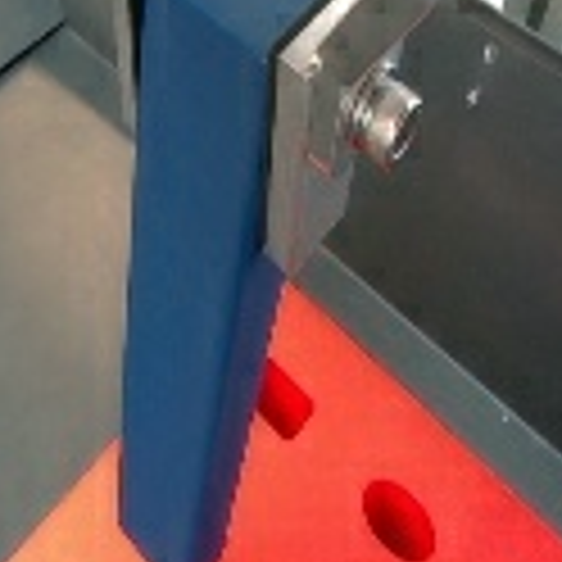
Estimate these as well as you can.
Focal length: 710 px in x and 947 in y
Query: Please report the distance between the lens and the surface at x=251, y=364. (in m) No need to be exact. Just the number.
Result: 0.17
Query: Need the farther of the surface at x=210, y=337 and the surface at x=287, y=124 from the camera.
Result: surface at x=210, y=337
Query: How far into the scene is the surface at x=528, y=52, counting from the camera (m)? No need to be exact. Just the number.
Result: 0.37
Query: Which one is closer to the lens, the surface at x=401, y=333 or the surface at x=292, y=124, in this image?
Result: surface at x=292, y=124
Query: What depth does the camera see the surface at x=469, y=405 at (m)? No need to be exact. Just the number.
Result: 0.43
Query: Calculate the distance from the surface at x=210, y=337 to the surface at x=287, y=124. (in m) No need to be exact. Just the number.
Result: 0.05
